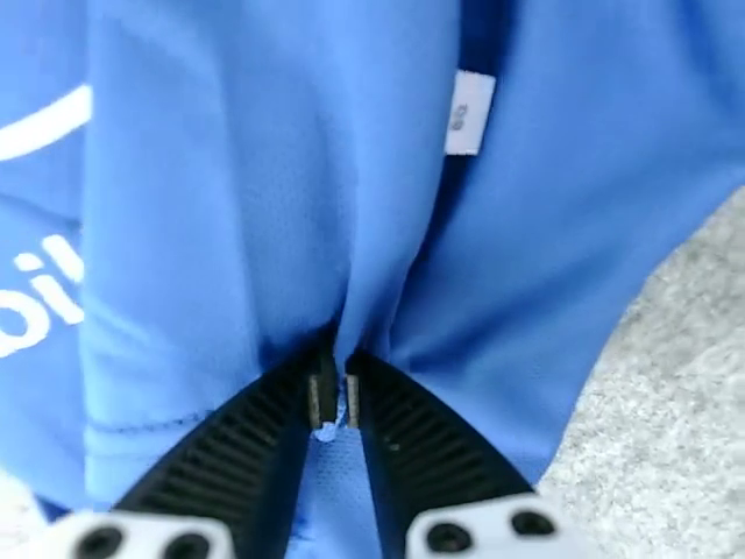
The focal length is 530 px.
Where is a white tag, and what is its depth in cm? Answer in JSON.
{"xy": [469, 113], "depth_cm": 10.4}
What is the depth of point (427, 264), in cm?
12.0
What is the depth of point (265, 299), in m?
0.121
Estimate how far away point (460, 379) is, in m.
0.131
